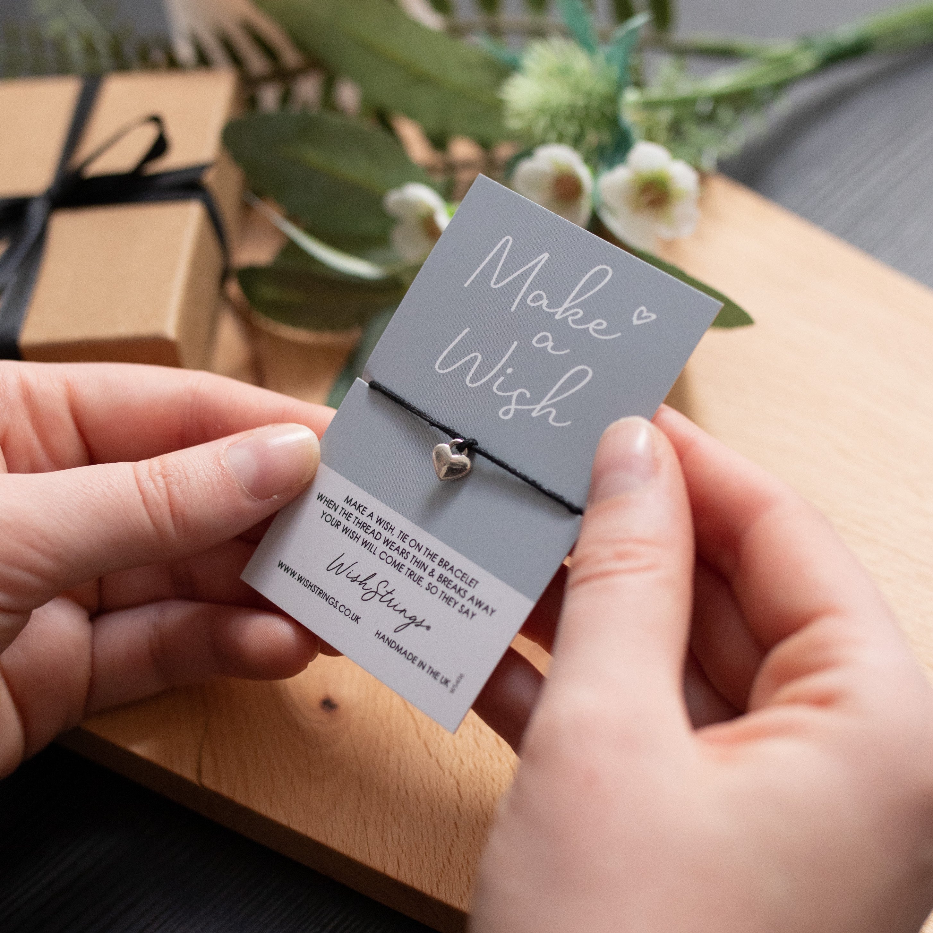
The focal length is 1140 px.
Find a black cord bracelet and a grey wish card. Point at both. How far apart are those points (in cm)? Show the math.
Black cord bracelet: at (473, 446), depth: about 21.1 cm
Grey wish card: at (504, 389), depth: about 21.2 cm
Offset in the image plane: about 1.2 cm
Depth offset = 21.2 - 21.1 = 0.1 cm
Total distance = sqrt(offset in the image plane^2 + depth offset^2) = sqrt(1.2^2 + 0.1^2) = 1.2 cm
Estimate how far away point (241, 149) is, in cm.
29.7
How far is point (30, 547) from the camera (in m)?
0.21
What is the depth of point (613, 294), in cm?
20.6
